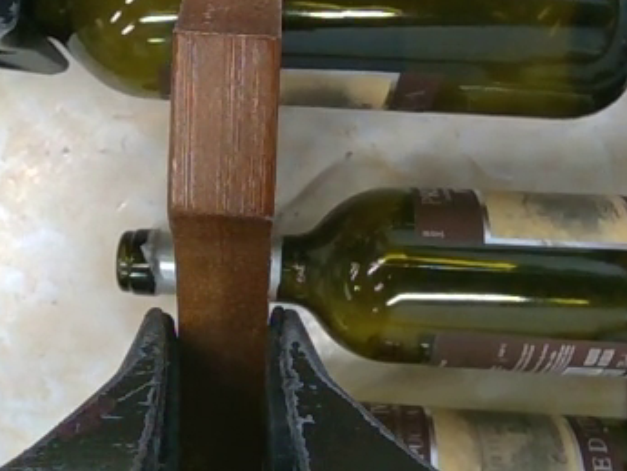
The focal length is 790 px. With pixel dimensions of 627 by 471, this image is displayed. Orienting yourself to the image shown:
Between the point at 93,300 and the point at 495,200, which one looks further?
the point at 93,300

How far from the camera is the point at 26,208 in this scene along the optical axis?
360 millimetres

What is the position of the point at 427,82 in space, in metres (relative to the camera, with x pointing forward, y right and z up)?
(0.281, 0.040, 0.054)

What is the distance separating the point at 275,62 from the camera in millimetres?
108

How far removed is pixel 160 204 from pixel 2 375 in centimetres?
11.1

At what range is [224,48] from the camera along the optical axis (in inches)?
4.18

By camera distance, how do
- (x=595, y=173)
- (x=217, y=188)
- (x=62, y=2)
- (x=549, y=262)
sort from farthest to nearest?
(x=595, y=173) → (x=549, y=262) → (x=62, y=2) → (x=217, y=188)

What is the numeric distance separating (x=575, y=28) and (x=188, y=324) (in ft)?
0.678

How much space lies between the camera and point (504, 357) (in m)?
0.316

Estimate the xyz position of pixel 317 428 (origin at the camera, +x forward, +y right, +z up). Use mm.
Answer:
(91, 0, -22)

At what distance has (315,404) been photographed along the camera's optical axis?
9.8 cm

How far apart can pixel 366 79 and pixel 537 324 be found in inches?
4.55

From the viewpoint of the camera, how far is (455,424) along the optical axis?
0.332 metres

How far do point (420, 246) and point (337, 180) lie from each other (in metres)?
0.080

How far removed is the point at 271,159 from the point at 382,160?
272 millimetres

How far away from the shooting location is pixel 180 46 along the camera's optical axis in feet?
0.346

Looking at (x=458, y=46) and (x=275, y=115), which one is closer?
(x=275, y=115)

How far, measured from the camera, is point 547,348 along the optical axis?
0.313 meters

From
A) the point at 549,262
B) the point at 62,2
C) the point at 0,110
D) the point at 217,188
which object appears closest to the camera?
the point at 217,188

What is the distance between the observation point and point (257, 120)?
0.354ft

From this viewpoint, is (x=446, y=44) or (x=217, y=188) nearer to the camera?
(x=217, y=188)

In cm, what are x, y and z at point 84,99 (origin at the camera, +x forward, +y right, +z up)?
(35.8, -10.7, 6.4)
